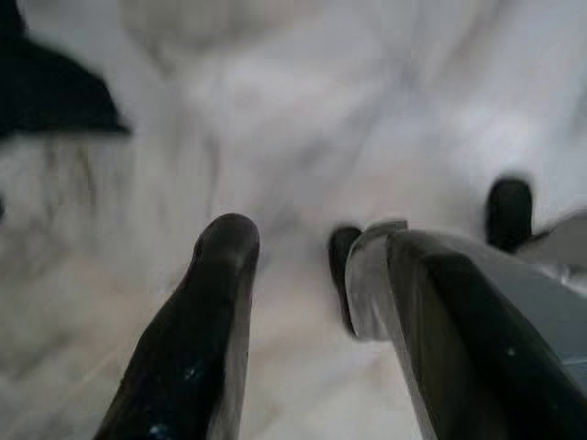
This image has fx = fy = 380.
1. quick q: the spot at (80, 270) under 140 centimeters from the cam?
yep
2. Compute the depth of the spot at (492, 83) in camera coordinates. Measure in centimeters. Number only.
59.2
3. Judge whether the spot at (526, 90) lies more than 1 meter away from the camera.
nope
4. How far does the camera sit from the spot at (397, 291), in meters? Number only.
0.096
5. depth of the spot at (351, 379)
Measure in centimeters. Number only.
68.4
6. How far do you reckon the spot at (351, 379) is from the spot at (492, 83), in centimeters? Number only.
55.7
